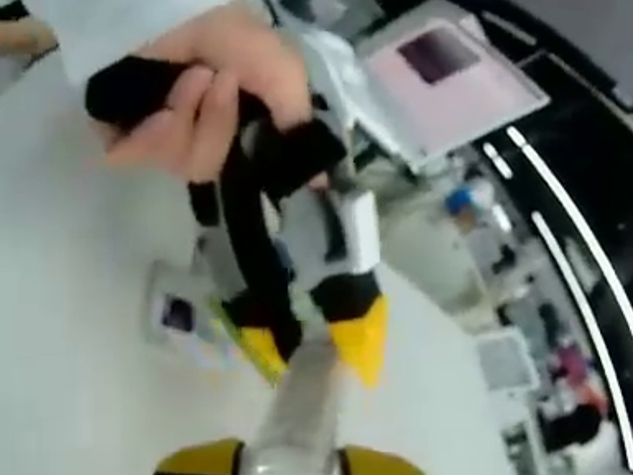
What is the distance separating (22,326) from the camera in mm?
115

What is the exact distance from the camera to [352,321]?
6.01 inches

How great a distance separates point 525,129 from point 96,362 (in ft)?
14.891

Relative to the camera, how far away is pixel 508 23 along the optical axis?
112.22 inches

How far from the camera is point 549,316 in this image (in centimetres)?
345.7

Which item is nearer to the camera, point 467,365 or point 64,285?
point 64,285

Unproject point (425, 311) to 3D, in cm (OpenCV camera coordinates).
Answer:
(21.8, 14.3, 66.3)

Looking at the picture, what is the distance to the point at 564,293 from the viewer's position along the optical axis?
339.2 cm

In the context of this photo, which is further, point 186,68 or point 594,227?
point 594,227

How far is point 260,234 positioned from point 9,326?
0.131m

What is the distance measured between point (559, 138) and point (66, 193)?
4.380 m

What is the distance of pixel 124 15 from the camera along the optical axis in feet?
0.265

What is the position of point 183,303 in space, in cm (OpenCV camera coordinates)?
(-8.4, 4.0, 20.5)

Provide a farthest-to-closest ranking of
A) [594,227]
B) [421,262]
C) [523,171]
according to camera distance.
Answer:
[523,171], [594,227], [421,262]

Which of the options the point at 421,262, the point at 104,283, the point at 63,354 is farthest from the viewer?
the point at 421,262

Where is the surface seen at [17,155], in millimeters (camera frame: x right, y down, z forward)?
(-181, -59, 152)

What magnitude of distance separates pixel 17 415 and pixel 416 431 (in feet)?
1.360

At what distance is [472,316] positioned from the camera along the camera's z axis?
7.528 ft

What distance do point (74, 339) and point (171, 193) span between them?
0.480 ft

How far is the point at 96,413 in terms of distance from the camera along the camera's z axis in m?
0.123

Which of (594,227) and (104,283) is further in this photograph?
(594,227)

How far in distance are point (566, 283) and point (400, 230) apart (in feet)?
8.184

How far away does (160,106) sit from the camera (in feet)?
0.373
